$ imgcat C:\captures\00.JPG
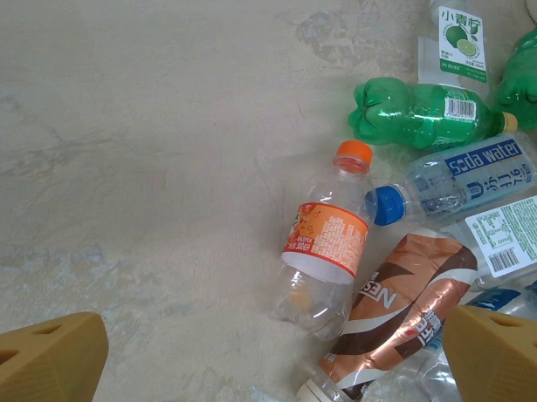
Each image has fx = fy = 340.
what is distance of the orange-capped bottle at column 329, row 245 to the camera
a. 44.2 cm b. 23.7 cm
b
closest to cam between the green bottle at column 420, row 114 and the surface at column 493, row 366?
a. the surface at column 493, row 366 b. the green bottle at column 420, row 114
a
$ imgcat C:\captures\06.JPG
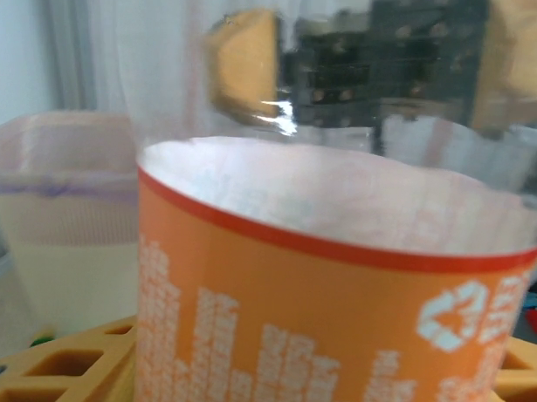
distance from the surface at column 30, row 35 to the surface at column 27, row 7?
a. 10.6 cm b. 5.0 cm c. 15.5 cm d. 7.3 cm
b
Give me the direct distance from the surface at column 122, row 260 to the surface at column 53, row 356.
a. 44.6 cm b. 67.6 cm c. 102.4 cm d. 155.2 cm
a
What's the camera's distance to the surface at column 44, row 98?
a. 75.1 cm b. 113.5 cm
a
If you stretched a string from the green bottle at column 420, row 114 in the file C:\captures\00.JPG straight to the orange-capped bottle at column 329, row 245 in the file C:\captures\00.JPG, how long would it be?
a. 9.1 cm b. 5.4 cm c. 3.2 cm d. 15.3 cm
d
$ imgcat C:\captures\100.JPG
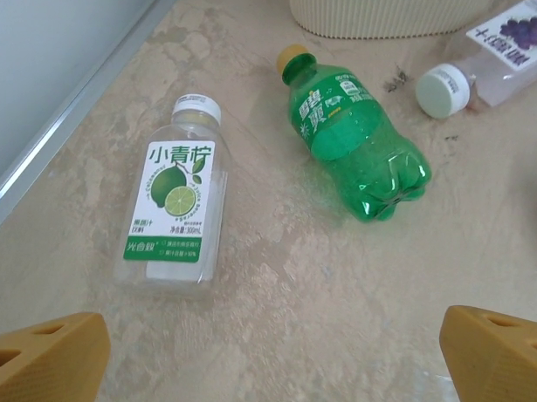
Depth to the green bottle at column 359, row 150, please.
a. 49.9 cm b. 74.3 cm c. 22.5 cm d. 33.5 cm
c
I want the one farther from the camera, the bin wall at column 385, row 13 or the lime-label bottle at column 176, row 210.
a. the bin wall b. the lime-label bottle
a
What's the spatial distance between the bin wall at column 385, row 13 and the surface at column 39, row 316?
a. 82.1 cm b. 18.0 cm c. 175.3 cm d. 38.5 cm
d
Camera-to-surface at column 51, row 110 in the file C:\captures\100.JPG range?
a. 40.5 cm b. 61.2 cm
a
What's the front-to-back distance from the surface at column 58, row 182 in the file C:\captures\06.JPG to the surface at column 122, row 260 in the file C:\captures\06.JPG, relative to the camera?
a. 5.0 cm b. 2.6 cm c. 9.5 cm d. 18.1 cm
c
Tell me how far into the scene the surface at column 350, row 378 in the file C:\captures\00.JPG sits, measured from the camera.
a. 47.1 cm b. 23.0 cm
b
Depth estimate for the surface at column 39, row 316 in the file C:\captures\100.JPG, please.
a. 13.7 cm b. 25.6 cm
b
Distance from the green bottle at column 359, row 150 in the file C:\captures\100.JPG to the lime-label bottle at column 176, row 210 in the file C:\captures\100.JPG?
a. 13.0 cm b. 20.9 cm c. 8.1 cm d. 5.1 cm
a
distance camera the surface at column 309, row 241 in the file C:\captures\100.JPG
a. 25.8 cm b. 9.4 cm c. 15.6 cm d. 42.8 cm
a
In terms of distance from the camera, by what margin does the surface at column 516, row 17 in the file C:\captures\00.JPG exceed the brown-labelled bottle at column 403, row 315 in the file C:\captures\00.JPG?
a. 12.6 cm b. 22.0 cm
b
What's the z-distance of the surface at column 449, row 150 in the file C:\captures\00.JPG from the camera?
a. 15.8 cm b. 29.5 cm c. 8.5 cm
b
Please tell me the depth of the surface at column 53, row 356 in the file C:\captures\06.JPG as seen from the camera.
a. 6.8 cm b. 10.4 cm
a
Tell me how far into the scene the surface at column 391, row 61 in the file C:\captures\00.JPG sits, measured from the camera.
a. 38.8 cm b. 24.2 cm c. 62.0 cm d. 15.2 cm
a
